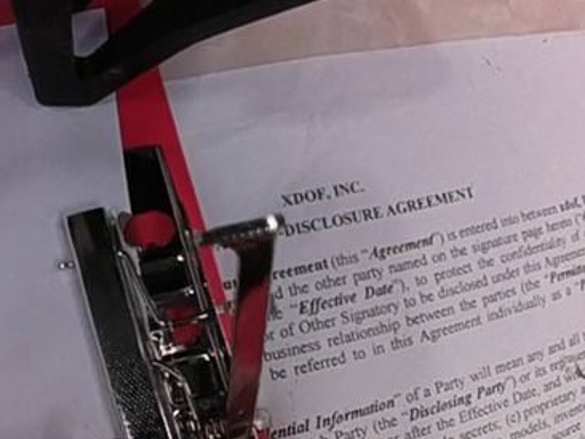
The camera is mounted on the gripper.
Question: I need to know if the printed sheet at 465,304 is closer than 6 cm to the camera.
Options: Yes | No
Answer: No

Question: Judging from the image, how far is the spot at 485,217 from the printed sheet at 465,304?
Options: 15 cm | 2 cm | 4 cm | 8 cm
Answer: 2 cm

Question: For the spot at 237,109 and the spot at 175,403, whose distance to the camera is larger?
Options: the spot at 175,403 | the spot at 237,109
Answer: the spot at 237,109

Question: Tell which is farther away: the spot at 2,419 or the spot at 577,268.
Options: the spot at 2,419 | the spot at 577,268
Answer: the spot at 577,268

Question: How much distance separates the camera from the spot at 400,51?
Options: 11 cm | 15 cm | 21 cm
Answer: 15 cm

